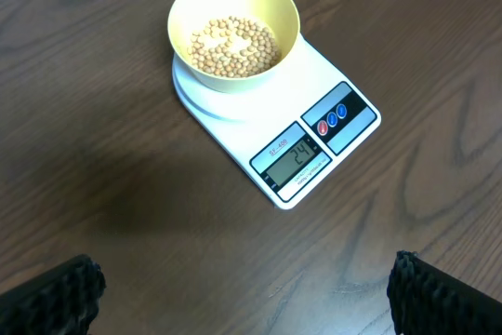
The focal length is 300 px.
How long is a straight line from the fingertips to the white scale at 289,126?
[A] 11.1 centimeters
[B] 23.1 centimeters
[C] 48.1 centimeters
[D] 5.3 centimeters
B

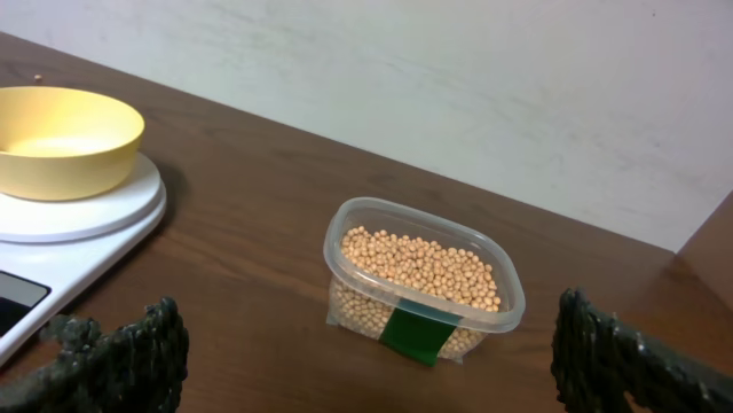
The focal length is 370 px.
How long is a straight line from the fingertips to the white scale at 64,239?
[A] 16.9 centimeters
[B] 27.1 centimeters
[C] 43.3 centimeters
B

